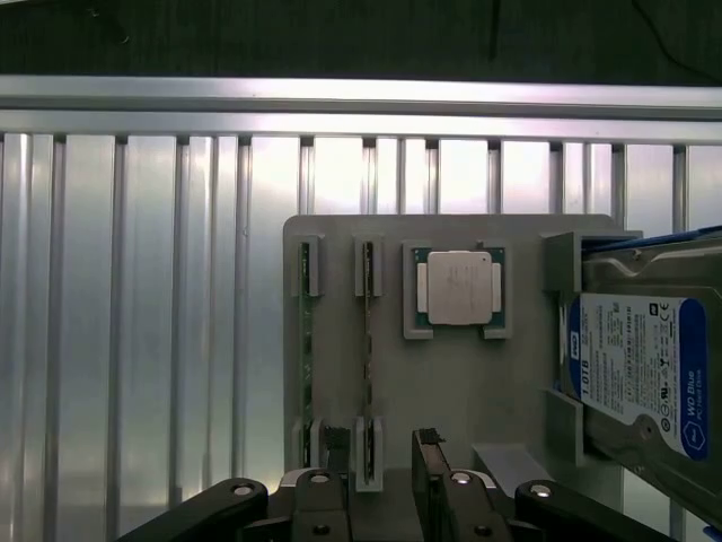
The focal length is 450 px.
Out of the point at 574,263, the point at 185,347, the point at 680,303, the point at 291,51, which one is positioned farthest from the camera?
the point at 291,51

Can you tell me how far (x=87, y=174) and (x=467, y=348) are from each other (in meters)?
0.265

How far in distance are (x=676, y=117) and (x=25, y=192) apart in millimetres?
425

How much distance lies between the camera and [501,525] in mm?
83

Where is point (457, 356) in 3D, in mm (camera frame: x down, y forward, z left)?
(49, 272, -60)

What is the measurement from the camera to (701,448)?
0.517 ft

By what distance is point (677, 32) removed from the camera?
3.843 feet

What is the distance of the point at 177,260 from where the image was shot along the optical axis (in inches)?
11.14

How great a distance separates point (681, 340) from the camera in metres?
0.166

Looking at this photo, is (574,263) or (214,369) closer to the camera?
(574,263)

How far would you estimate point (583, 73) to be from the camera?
1159mm

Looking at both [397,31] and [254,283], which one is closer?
[254,283]

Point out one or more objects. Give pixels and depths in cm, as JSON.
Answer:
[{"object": "thin green ram stick", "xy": [368, 338], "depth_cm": 26.6}, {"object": "silver processor chip", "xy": [458, 288], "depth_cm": 26.0}, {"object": "blue-labelled hard drive", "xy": [639, 372], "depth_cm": 19.1}, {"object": "grey fixture", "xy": [451, 394], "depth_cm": 27.2}]

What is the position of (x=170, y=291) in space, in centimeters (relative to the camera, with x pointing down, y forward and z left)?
(1.0, 28.1, 12.0)

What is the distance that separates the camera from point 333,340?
272mm

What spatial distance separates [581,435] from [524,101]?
0.669ft

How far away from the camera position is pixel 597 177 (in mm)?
283

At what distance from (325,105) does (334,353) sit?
15.8cm
